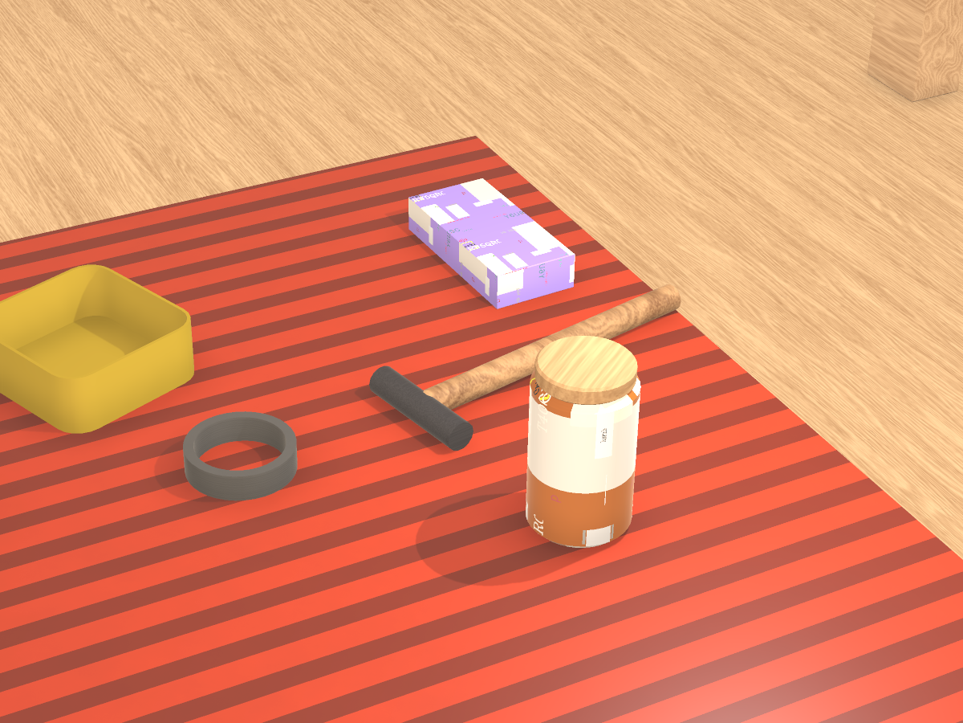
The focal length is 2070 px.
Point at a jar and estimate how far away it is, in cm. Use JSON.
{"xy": [582, 441], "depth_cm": 156.4}
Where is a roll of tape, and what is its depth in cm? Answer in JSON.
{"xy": [241, 479], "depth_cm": 166.1}
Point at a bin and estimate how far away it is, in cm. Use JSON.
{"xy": [87, 339], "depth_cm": 186.7}
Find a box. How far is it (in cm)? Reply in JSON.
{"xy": [491, 243], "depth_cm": 195.7}
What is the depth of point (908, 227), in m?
3.842
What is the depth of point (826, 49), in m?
4.509
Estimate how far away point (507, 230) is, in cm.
197.7
